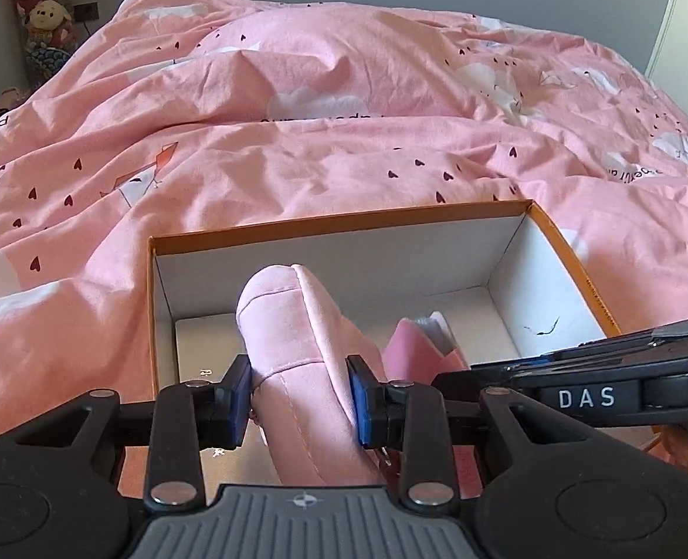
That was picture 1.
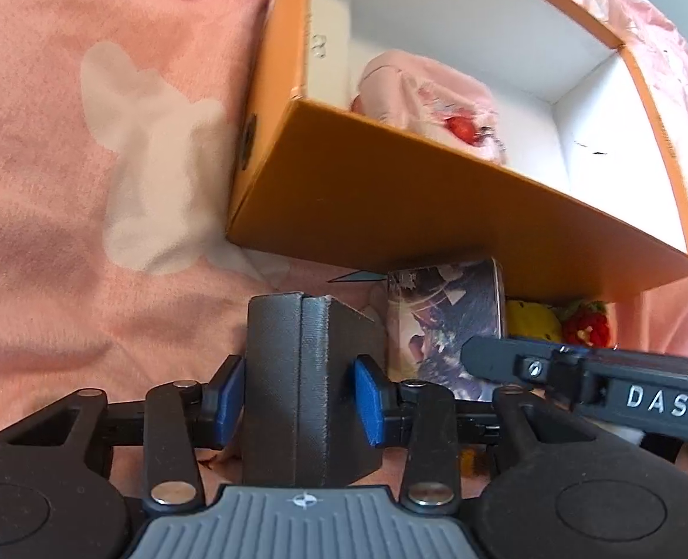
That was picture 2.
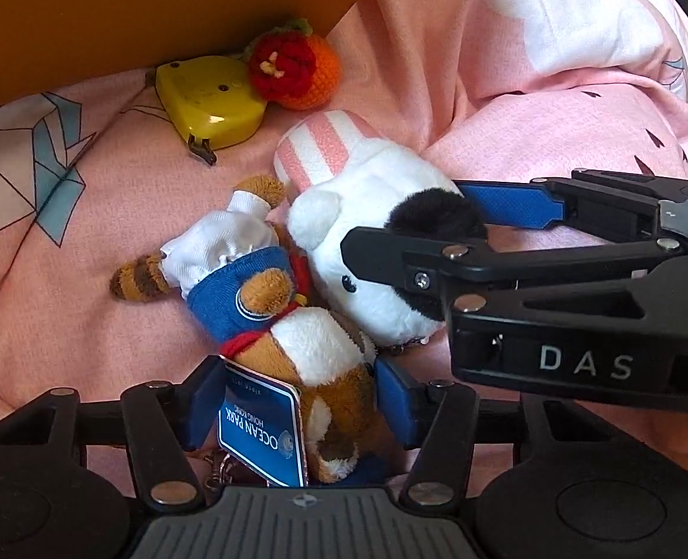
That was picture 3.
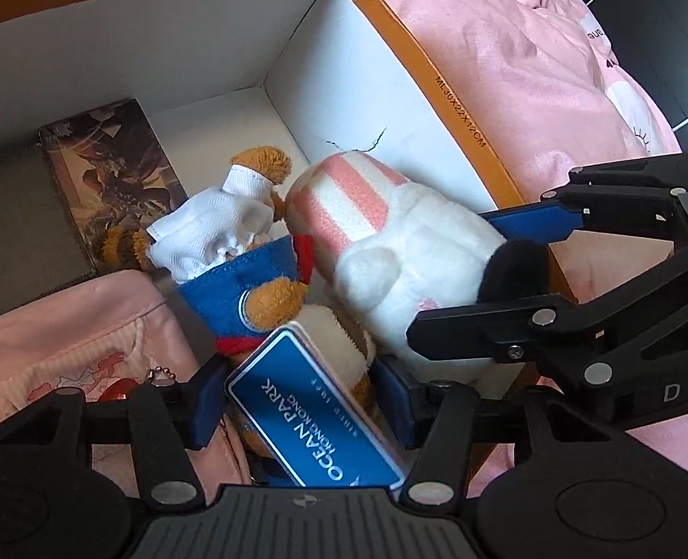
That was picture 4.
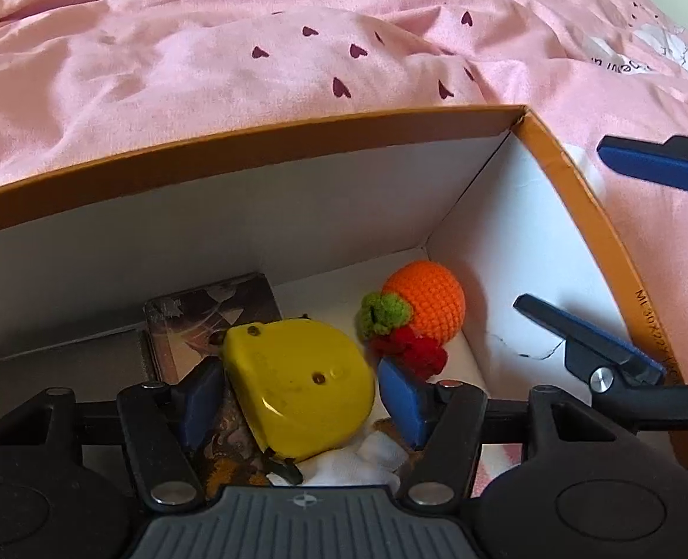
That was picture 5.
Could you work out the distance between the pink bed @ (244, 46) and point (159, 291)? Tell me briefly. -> My estimate is 0.164 m.
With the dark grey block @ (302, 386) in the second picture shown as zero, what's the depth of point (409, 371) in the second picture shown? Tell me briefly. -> Point (409, 371) in the second picture shown is 0.083 m farther back.
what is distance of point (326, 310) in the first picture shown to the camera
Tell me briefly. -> Maybe 0.152 m.
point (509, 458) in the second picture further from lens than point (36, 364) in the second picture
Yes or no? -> No
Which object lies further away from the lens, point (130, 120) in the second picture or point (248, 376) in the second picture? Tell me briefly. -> I'd go with point (130, 120) in the second picture.
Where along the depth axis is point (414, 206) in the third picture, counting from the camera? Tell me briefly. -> 0.144 m or so.
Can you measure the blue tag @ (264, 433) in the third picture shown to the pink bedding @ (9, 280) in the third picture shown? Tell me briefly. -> The distance is about 0.135 m.
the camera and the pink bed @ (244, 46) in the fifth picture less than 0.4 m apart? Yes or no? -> Yes
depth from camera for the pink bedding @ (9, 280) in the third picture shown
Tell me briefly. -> 0.155 m from the camera.
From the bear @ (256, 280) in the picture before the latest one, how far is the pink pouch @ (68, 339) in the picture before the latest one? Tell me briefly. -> About 0.070 m apart.
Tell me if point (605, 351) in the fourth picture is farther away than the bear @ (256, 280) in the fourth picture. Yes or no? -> No
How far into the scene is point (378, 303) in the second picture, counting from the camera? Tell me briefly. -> It's roughly 0.237 m from the lens.
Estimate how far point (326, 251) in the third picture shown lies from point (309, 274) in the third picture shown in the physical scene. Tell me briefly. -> Around 0.013 m, point to point.
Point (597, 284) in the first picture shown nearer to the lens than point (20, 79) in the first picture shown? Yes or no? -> Yes
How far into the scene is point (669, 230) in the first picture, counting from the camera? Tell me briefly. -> Depth: 0.384 m.
